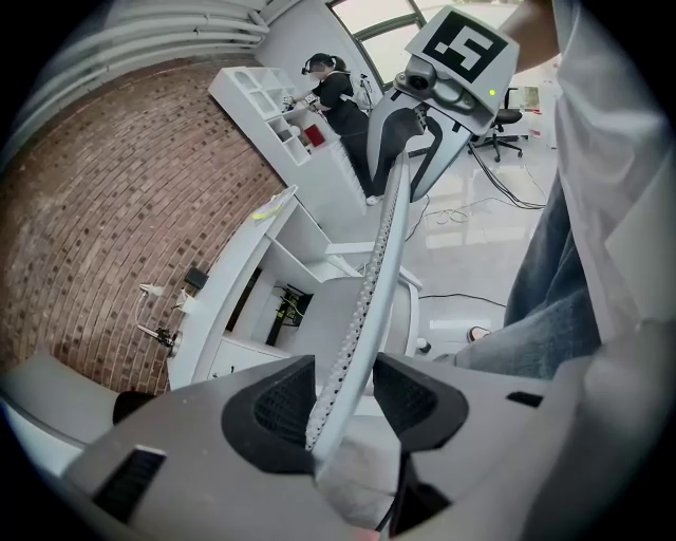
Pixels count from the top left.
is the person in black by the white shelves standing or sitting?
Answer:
standing
how about the point at <297, 288>, is it farther than 3000 millimeters from the camera
Answer:
No
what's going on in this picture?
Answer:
a fisheye view of two grippers holding a long pale strip with a dotted edge, in a bright room with a brick wall, white furniture and a person in black in the background.
What depth does the camera see the desk near <227, 301> at in millimeters? No need to be exact.
Answer:
543 millimeters
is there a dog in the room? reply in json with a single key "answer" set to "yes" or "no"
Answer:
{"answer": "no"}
